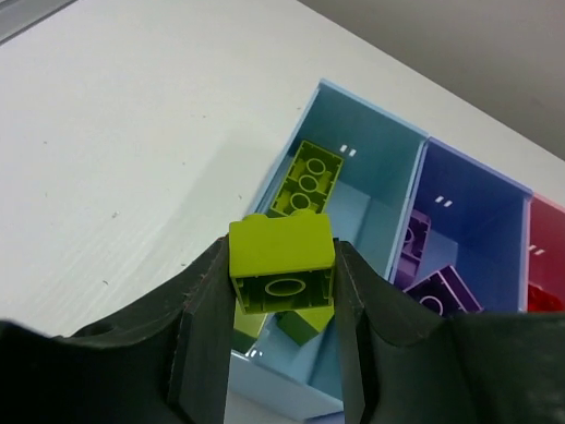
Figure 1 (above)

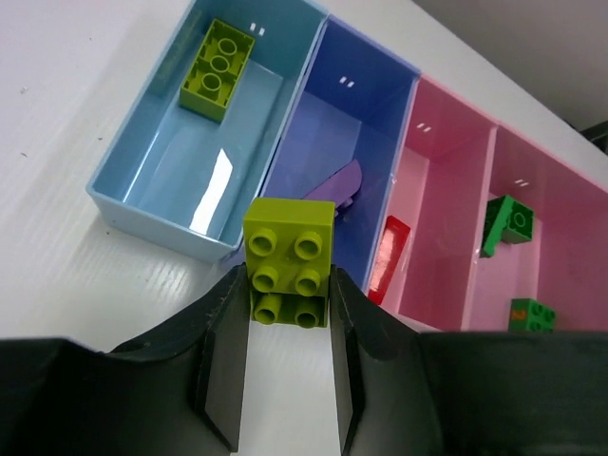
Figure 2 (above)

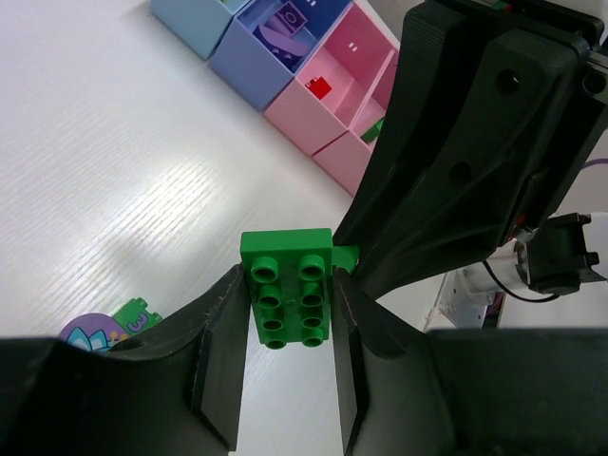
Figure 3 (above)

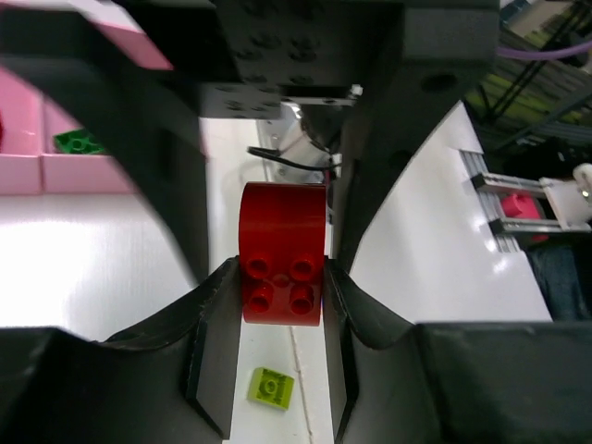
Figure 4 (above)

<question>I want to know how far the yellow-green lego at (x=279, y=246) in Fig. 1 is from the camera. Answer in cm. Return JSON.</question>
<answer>{"result_cm": 13.2}</answer>
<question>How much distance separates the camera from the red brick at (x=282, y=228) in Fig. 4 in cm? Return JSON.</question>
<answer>{"result_cm": 13.3}</answer>
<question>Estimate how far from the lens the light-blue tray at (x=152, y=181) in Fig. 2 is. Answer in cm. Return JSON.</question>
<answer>{"result_cm": 24.4}</answer>
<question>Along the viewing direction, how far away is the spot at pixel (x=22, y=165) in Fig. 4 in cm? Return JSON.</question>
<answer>{"result_cm": 30.3}</answer>
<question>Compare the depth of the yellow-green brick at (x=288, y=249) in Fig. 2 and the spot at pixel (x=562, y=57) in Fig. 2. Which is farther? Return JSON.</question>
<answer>{"result": "spot at pixel (x=562, y=57) in Fig. 2"}</answer>
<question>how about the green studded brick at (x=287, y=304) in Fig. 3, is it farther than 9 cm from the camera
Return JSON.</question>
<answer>{"result": true}</answer>
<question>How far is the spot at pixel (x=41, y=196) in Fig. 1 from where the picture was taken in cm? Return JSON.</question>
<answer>{"result_cm": 25.4}</answer>
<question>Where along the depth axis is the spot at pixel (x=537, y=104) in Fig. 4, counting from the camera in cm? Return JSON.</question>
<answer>{"result_cm": 365.5}</answer>
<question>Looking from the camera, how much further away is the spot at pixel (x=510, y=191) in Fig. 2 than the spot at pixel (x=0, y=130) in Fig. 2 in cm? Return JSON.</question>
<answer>{"result_cm": 13.1}</answer>
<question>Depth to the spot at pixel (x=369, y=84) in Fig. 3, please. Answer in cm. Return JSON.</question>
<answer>{"result_cm": 43.7}</answer>
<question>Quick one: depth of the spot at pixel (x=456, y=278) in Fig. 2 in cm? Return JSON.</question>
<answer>{"result_cm": 25.3}</answer>
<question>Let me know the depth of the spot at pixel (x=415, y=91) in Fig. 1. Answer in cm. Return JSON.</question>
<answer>{"result_cm": 39.5}</answer>
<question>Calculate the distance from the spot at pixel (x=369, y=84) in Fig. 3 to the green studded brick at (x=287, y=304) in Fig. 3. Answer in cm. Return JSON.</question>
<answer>{"result_cm": 36.3}</answer>
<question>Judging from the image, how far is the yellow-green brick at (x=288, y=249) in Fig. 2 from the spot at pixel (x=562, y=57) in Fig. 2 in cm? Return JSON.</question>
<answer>{"result_cm": 47.4}</answer>
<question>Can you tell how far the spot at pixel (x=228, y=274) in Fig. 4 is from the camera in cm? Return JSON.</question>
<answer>{"result_cm": 12.3}</answer>
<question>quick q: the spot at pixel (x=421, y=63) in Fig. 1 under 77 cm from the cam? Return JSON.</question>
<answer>{"result": true}</answer>
